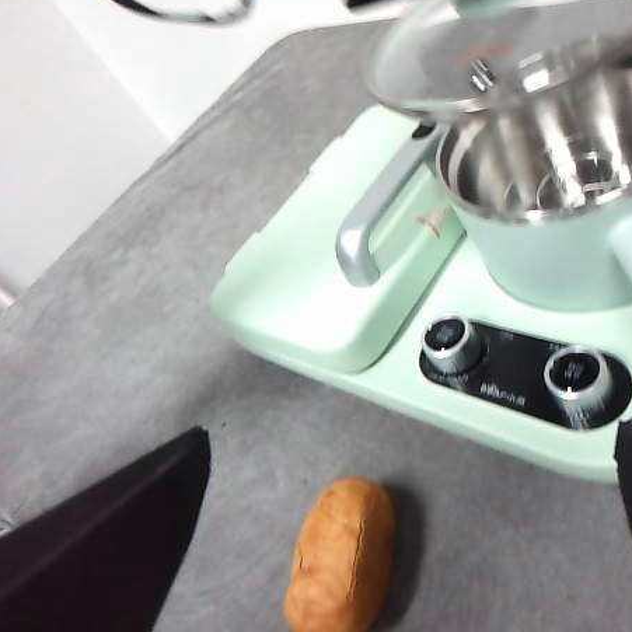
### Does a 30 cm forward stroke of the gripper carry the fingertips past the potato?
Yes

### In this photo, is the gripper on the left or the right side of the lid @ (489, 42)?
Left

### Relative to the photo, should the side handle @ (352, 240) be pushed down or up so it arrives at the potato?
Down

